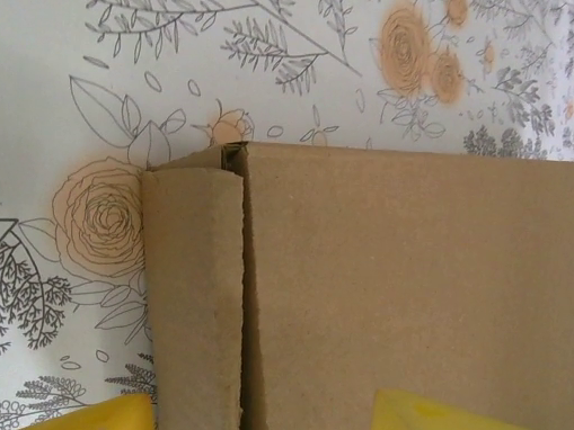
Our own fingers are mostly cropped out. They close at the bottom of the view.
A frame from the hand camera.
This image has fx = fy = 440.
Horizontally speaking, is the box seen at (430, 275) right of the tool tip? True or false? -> true
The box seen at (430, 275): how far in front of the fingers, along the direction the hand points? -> 7.4 cm
